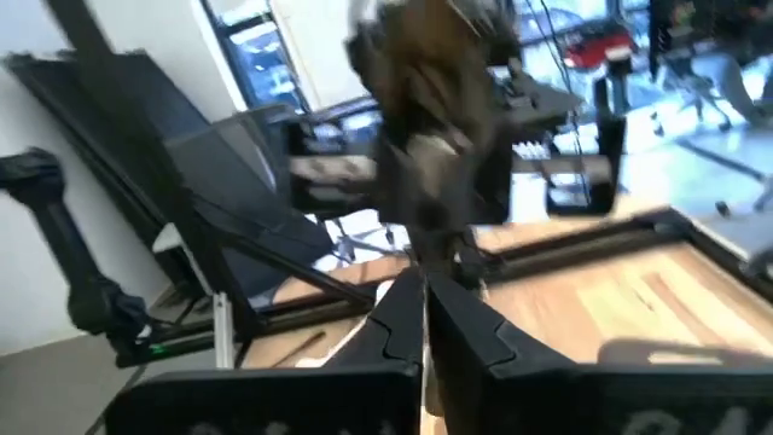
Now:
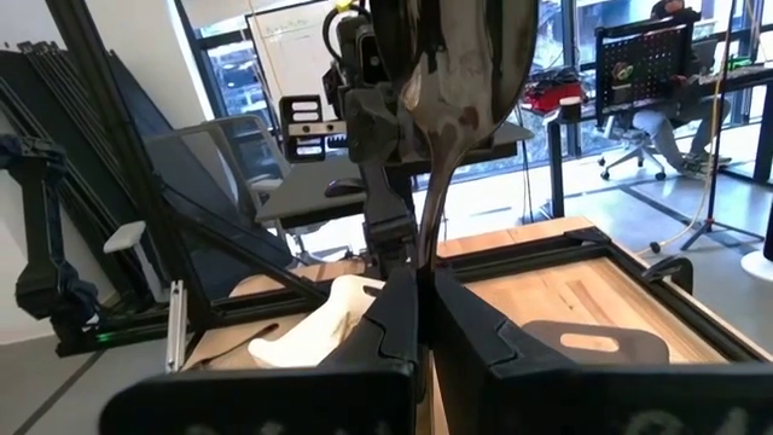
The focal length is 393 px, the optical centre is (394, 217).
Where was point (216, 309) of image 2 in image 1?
[261, 318]
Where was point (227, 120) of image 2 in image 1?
[257, 110]
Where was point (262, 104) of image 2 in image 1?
[290, 85]
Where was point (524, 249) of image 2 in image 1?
[586, 237]
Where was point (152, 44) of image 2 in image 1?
[179, 37]
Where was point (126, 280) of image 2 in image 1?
[180, 273]
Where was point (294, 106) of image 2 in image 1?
moved
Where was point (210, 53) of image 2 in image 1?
[235, 40]
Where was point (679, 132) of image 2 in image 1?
[748, 75]
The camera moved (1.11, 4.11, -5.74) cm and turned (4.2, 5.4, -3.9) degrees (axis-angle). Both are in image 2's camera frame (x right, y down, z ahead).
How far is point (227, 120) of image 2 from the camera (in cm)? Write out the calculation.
Match in image 1: (257, 110)
Lens distortion: small
Corrected for the turn = (257, 110) rotated by (-4.2, -5.4, 3.9) degrees = (224, 127)
Disparity in y = 127 − 120 = 7 px, too small to triangulate
Depth ≈ 203.7 cm
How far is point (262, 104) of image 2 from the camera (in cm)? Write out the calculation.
Match in image 1: (290, 85)
Lens distortion: small
Corrected for the turn = (290, 85) rotated by (-4.2, -5.4, 3.9) degrees = (261, 105)
Disparity in x = 261 − 262 = -1 px, too small to triangulate
Depth ≈ 337.3 cm
